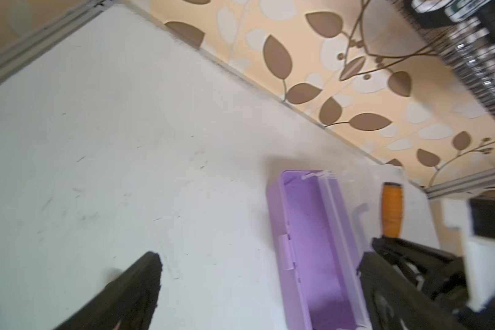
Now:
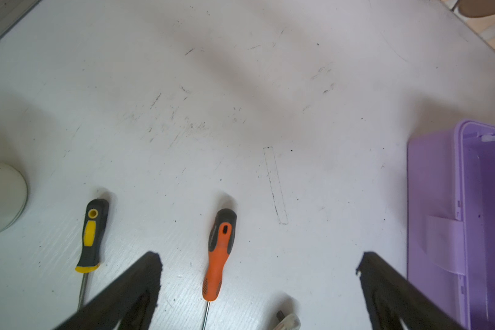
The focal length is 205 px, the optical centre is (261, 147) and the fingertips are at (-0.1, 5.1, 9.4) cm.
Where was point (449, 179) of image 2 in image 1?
[281, 209]
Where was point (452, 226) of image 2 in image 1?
[283, 238]
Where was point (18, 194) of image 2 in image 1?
out of view
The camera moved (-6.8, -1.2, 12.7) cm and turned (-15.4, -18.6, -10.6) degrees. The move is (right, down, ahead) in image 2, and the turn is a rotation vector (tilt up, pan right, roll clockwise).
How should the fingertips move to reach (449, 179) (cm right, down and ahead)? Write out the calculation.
In image 1: (281, 209)
Lens distortion: small
Corrected for the turn = (281, 209) rotated by (15.4, 18.6, 10.6) degrees = (343, 164)
Parallax in x = 343 - 449 = -106 px
Pixels from centre = 343 - 261 = 82 px
Depth = (focal length × move right - pixels from centre × move ahead) / parallax = (205 × (-6.8) - 82 × 12.7) / (-106) = (-1394 - 1041.4) / (-106) = -2435.4 / (-106) = 23.0 cm
Right of the camera ≈ 21.1 cm
Down from the camera ≈ 3.4 cm
Offset = (right, down, depth) - fingertips = (21.1, 3.4, 23.0) - (-0.1, 5.1, 9.4) = (21.2, -1.7, 13.6) cm
Between the fingers? no
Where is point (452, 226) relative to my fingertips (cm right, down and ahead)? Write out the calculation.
In image 1: (283, 238)
Lens distortion: small
Corrected for the turn = (283, 238) rotated by (15.4, 18.6, 10.6) degrees = (338, 191)
Parallax in x = 338 - 452 = -114 px
Pixels from centre = 338 - 261 = 77 px
Depth = (focal length × move right - pixels from centre × move ahead) / parallax = (205 × (-6.8) - 77 × 12.7) / (-114) = (-1394 - 977.9) / (-114) = -2371.9 / (-114) = 20.8 cm
Right of the camera ≈ 19.5 cm
Down from the camera ≈ 7.5 cm
Offset = (right, down, depth) - fingertips = (19.5, 7.5, 20.8) - (-0.1, 5.1, 9.4) = (19.6, 2.4, 11.4) cm
Between the fingers? no
